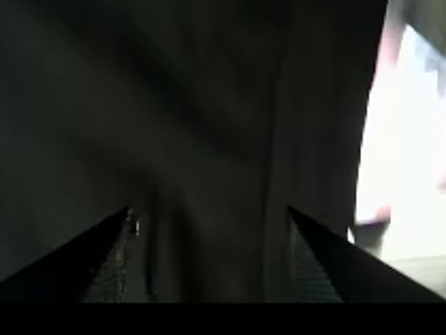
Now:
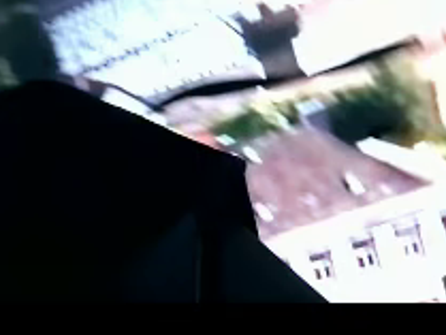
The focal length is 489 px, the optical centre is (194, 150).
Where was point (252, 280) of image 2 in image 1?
on the gripper
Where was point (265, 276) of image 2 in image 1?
on the gripper
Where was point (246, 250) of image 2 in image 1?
on the gripper
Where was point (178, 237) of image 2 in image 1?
on the gripper
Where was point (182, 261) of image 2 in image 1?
on the gripper
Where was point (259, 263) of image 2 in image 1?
on the gripper
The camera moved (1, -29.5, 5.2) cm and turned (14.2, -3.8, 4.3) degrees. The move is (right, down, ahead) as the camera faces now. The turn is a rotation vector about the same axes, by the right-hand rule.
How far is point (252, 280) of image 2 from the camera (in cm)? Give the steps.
In image 1: it moves with the camera, so can't triangulate
Depth by eye ≈ 11.1 cm
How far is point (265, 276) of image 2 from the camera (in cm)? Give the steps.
In image 1: it moves with the camera, so can't triangulate
Depth by eye ≈ 11.3 cm
